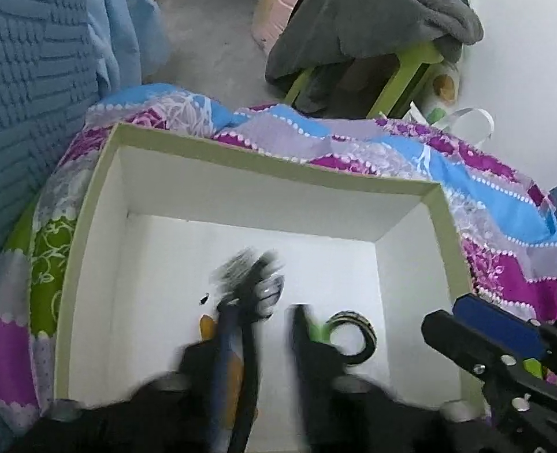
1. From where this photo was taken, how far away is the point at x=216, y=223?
roughly 30.0 centimeters
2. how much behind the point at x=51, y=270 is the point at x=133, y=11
roughly 21.7 centimeters
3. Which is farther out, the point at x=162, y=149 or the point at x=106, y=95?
the point at x=106, y=95
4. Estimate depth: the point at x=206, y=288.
roughly 27.3 centimeters
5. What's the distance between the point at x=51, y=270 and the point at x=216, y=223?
roughly 16.5 centimeters
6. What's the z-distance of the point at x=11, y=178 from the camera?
roughly 16.3 centimeters
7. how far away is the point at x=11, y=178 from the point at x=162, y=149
roughly 9.8 centimeters
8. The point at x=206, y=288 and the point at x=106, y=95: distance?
roughly 20.6 centimeters
